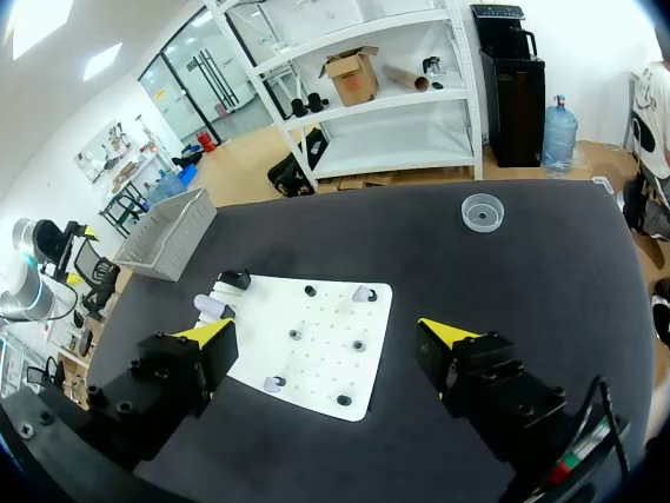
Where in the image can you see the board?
(326, 317)

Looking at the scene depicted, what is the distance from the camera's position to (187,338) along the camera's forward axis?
0.081m

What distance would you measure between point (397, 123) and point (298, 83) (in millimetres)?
795

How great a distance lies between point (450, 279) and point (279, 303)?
0.723 feet

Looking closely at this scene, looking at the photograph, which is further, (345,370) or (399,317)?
(399,317)

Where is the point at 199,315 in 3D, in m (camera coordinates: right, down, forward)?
(-0.236, 0.115, 0.382)

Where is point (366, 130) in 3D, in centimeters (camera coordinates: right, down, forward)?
(25.2, -95.1, 178.6)

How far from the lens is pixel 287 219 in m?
0.447

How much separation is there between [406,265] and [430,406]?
170 millimetres

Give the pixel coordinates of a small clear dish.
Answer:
(481, 210)

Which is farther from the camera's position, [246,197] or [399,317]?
[246,197]

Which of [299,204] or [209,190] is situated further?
[209,190]

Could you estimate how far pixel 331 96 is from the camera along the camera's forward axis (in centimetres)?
140.2

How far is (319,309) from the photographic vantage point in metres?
0.301

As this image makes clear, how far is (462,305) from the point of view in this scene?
241mm

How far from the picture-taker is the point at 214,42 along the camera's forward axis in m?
2.255

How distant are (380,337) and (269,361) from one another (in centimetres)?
13.9

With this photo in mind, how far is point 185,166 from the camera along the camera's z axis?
11.610 feet

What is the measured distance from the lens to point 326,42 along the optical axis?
2.884ft
